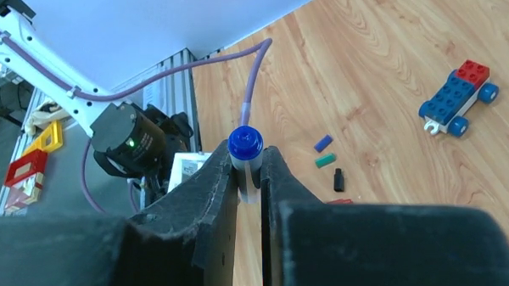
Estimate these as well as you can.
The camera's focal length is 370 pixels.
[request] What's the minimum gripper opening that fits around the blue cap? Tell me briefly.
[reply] It measures about 1.1 cm.
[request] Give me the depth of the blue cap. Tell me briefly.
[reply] Maybe 11.1 cm.
